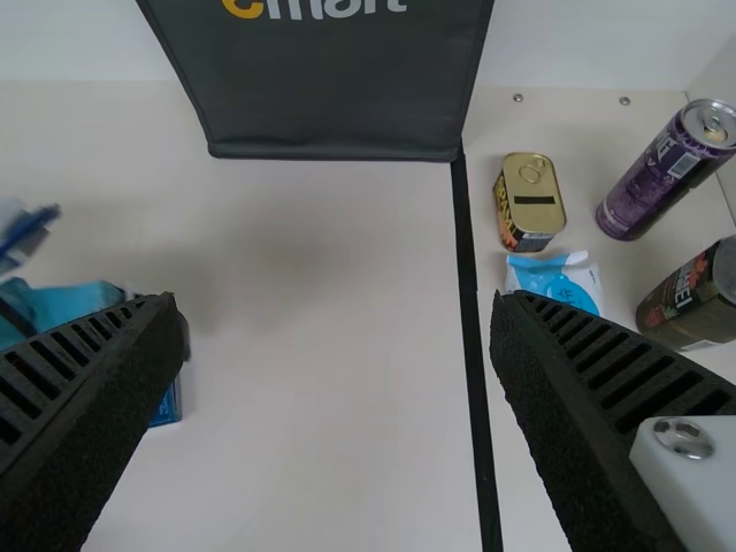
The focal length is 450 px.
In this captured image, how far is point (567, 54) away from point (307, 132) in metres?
0.34

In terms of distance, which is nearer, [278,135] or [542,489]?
[542,489]

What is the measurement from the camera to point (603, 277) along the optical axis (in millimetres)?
482

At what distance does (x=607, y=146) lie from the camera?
1.831 ft

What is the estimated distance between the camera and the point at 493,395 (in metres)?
0.43

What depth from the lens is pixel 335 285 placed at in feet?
1.55

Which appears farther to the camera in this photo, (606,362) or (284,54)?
(284,54)

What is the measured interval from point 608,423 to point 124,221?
538mm

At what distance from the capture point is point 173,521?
1.246 feet

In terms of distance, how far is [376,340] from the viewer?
44.9 cm

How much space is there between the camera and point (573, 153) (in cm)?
55.3

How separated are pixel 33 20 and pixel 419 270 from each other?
0.53 m

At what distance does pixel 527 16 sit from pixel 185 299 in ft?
1.61

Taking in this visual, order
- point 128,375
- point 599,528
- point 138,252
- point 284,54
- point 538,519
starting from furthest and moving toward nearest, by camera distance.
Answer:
point 138,252, point 284,54, point 538,519, point 128,375, point 599,528

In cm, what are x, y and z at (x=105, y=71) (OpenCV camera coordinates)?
(-34.1, -26.4, 57.8)

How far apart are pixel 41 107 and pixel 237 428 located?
488mm

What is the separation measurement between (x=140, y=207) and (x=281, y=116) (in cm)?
19.1

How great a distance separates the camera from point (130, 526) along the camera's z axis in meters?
0.38

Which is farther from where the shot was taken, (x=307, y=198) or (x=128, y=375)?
(x=307, y=198)

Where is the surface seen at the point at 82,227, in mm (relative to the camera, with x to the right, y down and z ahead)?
(-319, -54, 498)

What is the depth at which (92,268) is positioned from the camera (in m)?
0.48

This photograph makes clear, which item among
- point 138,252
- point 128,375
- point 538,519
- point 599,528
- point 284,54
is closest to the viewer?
point 599,528

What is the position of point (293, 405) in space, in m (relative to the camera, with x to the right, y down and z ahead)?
(-0.070, 0.121, 0.422)
